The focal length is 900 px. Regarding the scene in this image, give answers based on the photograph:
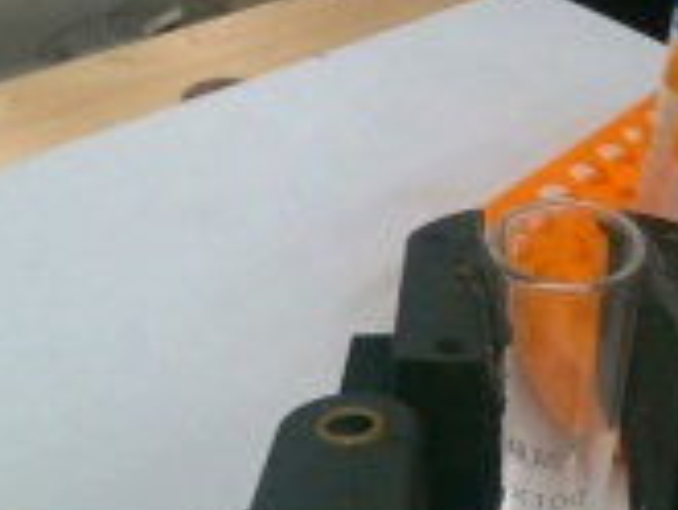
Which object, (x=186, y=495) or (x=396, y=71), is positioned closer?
(x=186, y=495)

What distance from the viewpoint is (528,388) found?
0.302ft

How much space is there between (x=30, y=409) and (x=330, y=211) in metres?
0.151

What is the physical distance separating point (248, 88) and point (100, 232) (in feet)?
0.445

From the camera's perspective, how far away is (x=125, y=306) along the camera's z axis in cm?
34.8

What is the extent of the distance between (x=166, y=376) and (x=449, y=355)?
10.03 inches

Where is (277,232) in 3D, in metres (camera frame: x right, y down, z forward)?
(-0.025, -0.010, 0.388)

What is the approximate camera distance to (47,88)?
1.672 ft

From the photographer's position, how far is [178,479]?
0.947 feet

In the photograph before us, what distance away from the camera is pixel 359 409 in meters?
0.075

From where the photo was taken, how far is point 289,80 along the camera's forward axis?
48.9 centimetres

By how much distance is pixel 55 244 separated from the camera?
0.374 meters

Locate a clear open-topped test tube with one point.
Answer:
(556,462)

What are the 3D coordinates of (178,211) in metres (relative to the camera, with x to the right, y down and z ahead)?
(-0.067, -0.018, 0.395)

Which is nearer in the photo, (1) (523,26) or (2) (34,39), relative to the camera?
(1) (523,26)

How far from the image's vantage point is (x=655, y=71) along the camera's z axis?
0.527 m

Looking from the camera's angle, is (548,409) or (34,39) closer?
(548,409)

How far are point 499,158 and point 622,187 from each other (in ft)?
0.345
